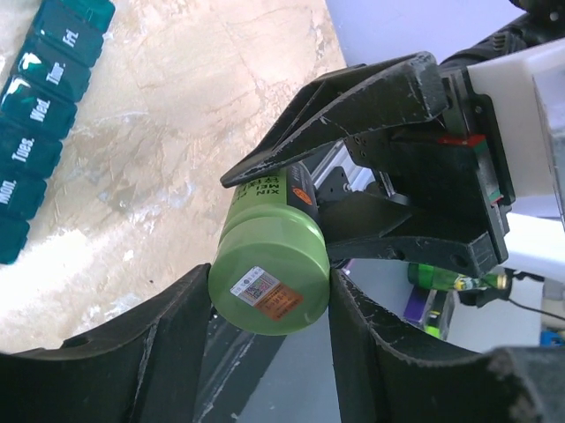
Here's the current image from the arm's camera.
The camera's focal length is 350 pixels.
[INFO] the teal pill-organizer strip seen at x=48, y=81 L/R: Left.
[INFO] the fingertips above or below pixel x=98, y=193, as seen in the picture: Below.
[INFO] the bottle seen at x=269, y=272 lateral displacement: Right by 1 mm.
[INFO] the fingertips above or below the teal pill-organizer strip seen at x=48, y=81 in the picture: Below.
